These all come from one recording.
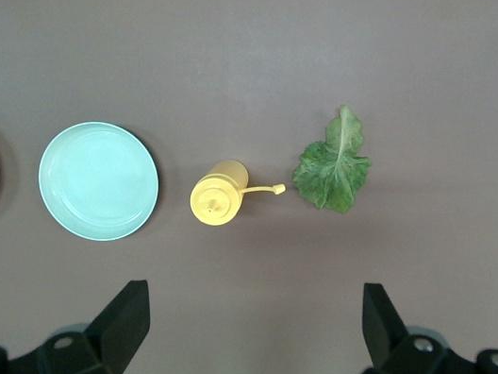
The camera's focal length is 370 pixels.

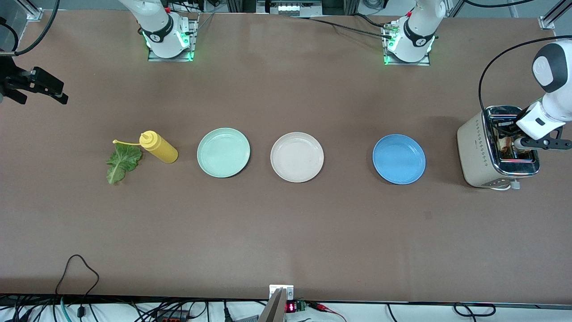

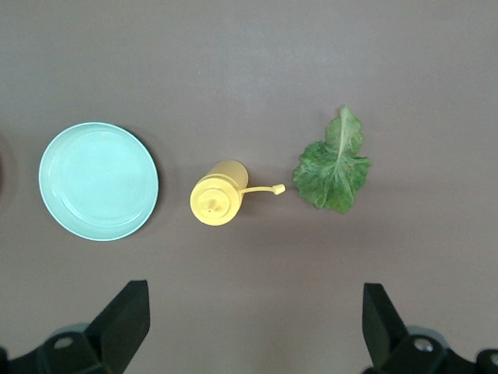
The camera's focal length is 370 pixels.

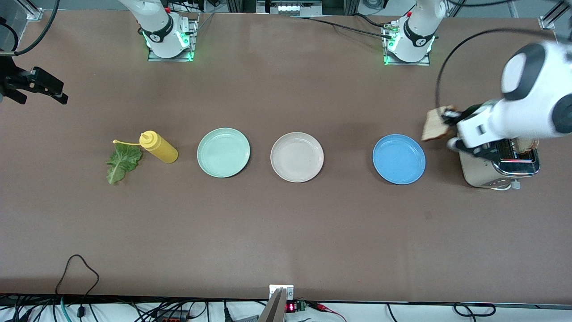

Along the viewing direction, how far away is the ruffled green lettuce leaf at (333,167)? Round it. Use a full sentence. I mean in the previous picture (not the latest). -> The ruffled green lettuce leaf at (333,167) sits about 23 in away.
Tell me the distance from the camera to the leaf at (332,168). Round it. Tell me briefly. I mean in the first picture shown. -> Maybe 23 in.
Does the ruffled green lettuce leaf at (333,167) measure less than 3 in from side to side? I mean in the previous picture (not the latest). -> Nope.
